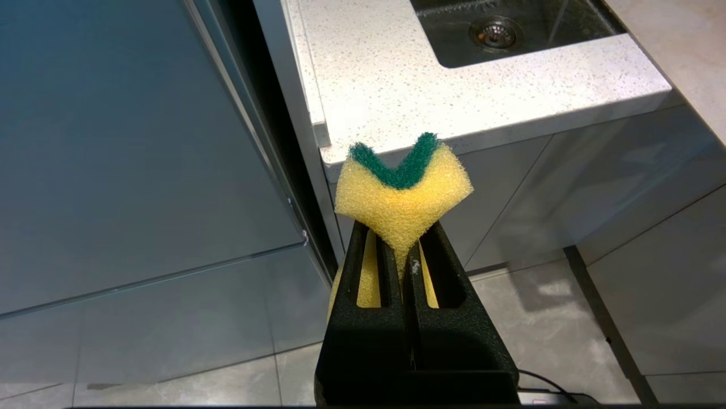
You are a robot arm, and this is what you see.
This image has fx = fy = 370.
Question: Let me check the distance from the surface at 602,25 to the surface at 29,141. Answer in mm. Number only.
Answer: 643

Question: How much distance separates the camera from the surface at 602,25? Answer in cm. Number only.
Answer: 50.6

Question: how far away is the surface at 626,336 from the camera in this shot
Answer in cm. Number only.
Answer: 101.9

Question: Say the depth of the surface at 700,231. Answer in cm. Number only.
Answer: 73.4

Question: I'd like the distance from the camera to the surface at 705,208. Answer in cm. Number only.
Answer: 71.1

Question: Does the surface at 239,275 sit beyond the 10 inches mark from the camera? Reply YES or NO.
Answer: YES.

